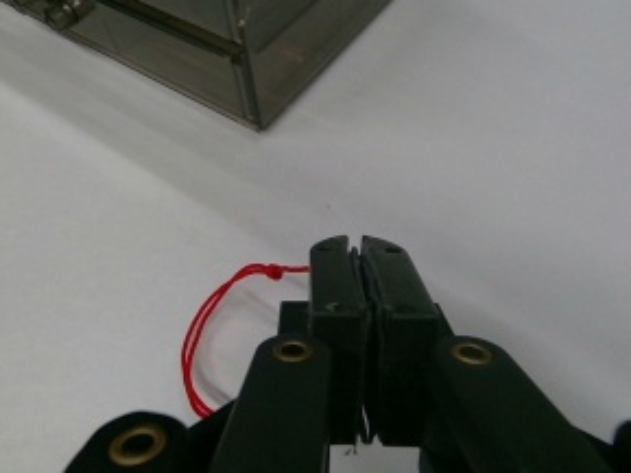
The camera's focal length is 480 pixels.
Estimate depth: point (605, 197). Give it in cm. A rough figure will do. Just the number.
16
Estimate depth: point (568, 369). Give it in cm. A rough figure will do. Just the number.
13
Estimate depth: point (592, 86). Give it in cm. A rough figure will do. Just the number.
19
